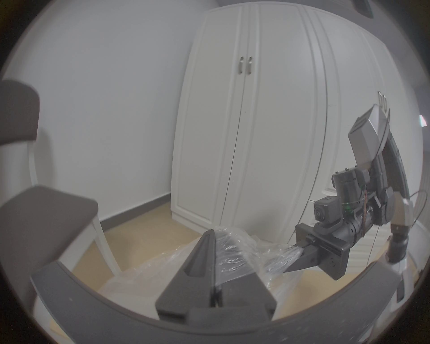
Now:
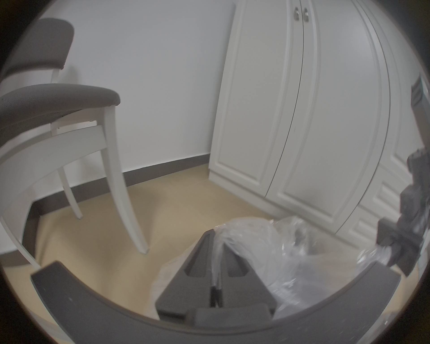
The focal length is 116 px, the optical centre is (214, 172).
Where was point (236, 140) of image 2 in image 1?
[190, 189]
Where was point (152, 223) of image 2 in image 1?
[129, 265]
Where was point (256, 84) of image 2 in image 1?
[202, 144]
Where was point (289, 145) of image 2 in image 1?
[230, 194]
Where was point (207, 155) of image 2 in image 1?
[168, 195]
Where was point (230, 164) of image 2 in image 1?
[187, 208]
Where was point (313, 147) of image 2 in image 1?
[248, 195]
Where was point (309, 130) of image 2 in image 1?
[244, 182]
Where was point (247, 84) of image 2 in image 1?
[195, 142]
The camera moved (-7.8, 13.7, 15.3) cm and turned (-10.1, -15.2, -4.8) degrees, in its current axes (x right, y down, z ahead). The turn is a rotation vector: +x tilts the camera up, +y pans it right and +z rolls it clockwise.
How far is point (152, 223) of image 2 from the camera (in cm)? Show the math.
Match in image 1: (129, 265)
Lens distortion: too large to triangulate
Depth by eye ≈ 41.6 cm
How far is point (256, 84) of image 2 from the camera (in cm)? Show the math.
Match in image 1: (202, 144)
Lens distortion: too large to triangulate
Depth by eye ≈ 43.1 cm
